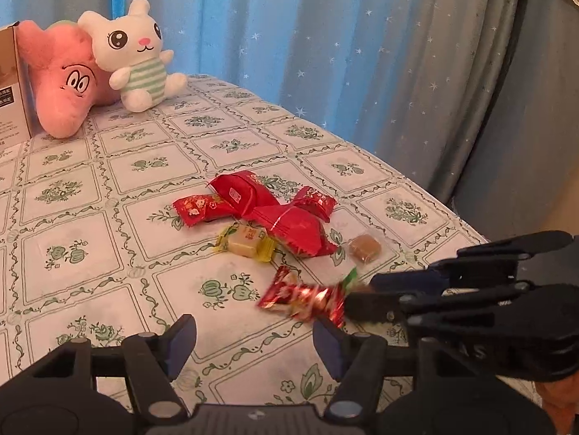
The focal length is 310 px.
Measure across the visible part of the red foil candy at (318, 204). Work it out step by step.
Real span ≈ 3.6 cm
Endpoints: (297, 193), (332, 211)
Span in pixels = √((332 − 297)² + (211 − 193)²) = 39 px
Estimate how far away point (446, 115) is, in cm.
84.1
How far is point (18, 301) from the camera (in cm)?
17.3
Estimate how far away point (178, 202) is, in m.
0.25
